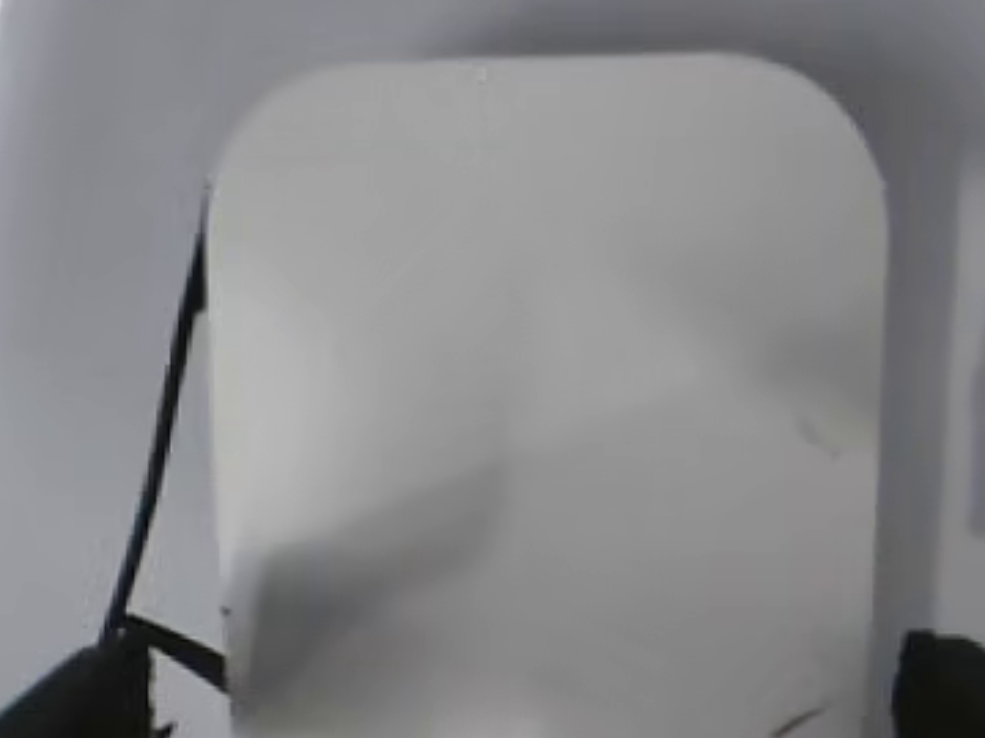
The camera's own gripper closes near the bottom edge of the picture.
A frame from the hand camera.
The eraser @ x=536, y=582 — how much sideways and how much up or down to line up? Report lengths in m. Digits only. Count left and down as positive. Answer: (-0.002, -0.012)
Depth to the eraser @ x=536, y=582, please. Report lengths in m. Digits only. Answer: 0.120
